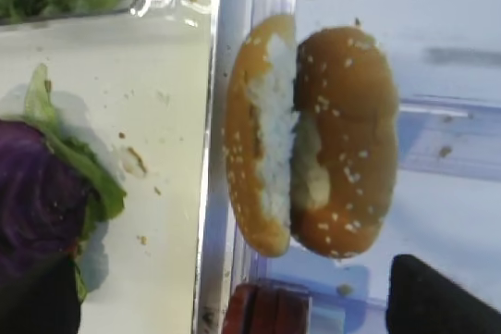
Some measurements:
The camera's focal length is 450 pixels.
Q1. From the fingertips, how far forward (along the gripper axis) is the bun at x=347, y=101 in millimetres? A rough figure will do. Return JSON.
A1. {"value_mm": 47}

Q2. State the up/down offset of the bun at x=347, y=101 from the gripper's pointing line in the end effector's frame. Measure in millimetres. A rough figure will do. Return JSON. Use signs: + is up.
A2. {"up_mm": 39}

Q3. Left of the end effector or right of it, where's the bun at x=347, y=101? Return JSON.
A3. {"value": "right"}

